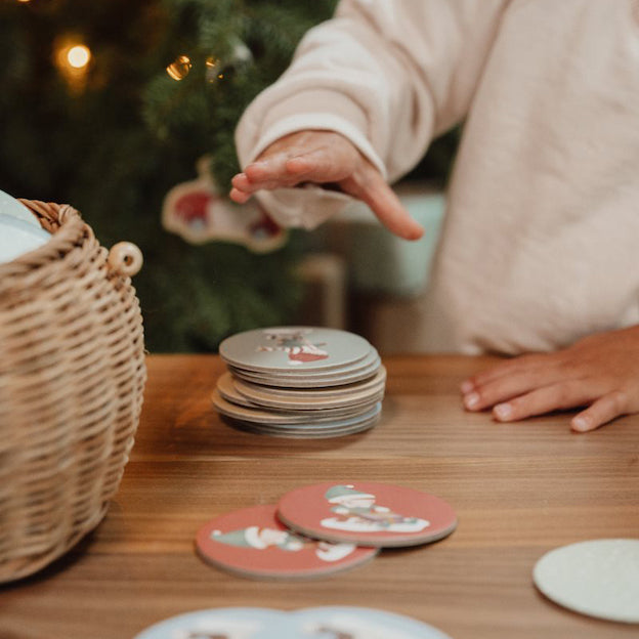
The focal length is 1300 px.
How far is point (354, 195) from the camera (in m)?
0.66
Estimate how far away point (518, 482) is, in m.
0.52
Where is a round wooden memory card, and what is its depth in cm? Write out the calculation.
Location: (271, 547)
Edges: (198, 537), (372, 557)
Size in pixels = sqrt((372 - 198)^2 + (557 - 537)^2) = 175 px
True size ≈ 6.3 cm
Distance = focal length * true size / size in pixels = 1300 * 6.3 / 175 = 46.8 cm
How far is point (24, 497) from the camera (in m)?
0.44
